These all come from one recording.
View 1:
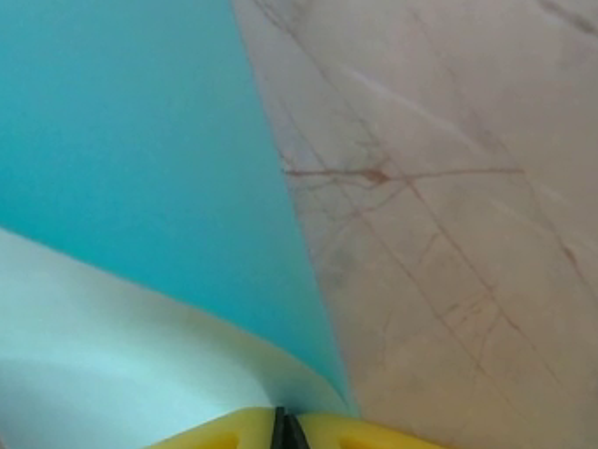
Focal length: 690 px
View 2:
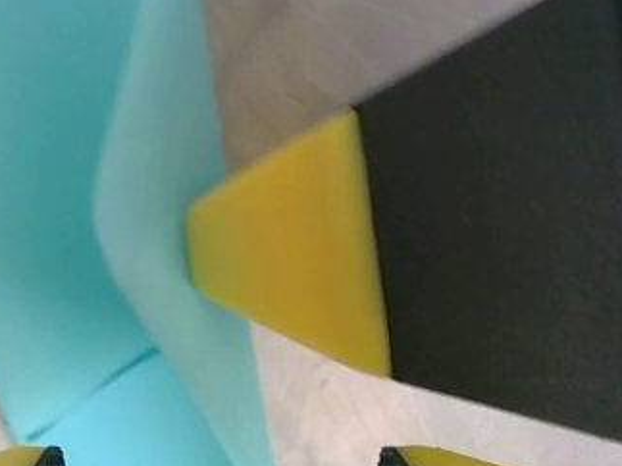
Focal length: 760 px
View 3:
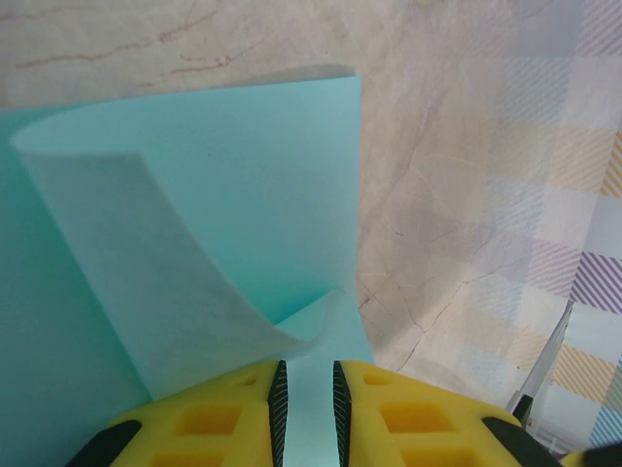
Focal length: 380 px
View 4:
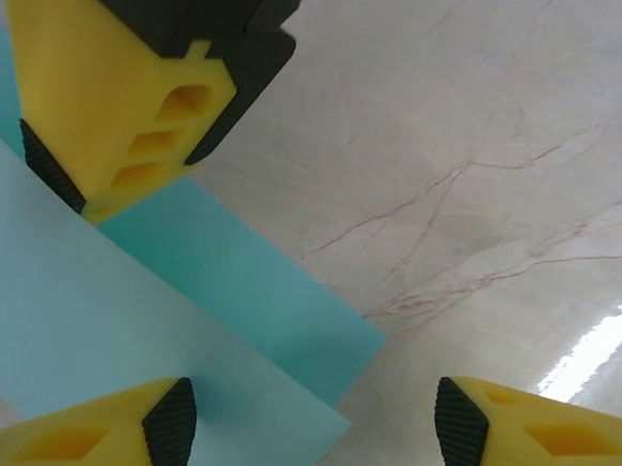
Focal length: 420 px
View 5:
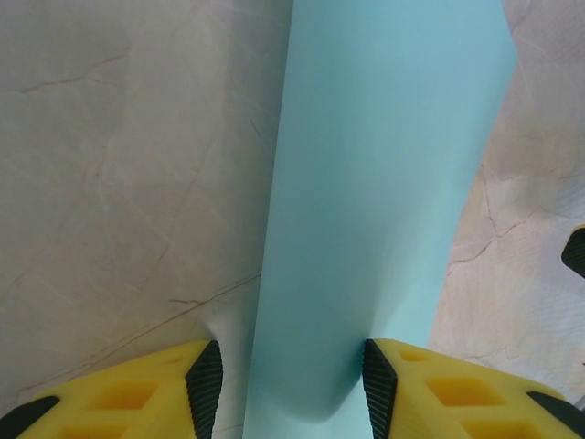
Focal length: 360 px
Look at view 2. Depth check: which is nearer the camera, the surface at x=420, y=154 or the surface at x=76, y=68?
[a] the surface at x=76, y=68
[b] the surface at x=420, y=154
b
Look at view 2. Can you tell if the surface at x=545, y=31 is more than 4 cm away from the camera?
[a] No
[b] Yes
b
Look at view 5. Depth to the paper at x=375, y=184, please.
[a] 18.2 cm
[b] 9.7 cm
b
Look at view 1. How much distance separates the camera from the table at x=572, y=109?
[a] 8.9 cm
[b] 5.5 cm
b
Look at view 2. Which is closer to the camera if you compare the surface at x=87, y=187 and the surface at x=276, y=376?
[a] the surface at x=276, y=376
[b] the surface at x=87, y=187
b
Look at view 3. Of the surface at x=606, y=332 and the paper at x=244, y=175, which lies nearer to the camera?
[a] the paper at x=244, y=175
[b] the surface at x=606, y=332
a
